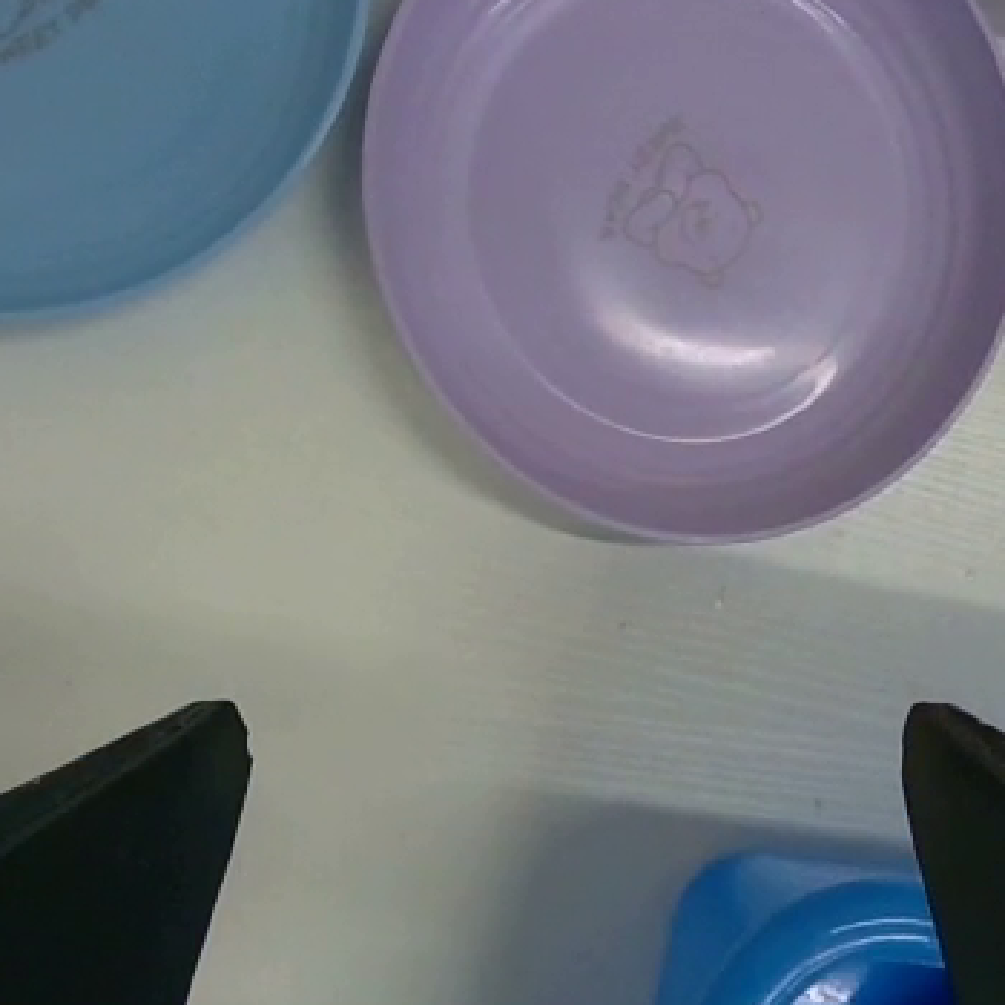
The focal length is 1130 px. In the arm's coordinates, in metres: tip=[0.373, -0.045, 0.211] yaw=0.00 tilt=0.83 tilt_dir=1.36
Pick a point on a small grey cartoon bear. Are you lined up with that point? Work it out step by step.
Small grey cartoon bear: pixel (693, 216)
Going straight down, the gripper lands at: (472, 605)
Gap right in the image ≈ 0.068 m
Gap up in the image ≈ 0.118 m
Image right, in the arm's axes = (cos(yaw), sin(yaw)) = (cos(0.00), sin(0.00)) = (1.000, 0.000)
Image up, in the arm's axes = (-sin(yaw), cos(yaw)) = (0.000, 1.000)
Move = gap right * image right + gap up * image up = 0.068 * (1.000, 0.000) + 0.118 * (0.000, 1.000) = (0.068, 0.118) m
New position = tip + move = (0.373, -0.045) + (0.068, 0.118) = (0.441, 0.073) m
Distance to move = sqrt(0.068^2 + 0.118^2) = 0.136 m
Lined up (within 0.02 m)? 0.136 >= 0.02, so no
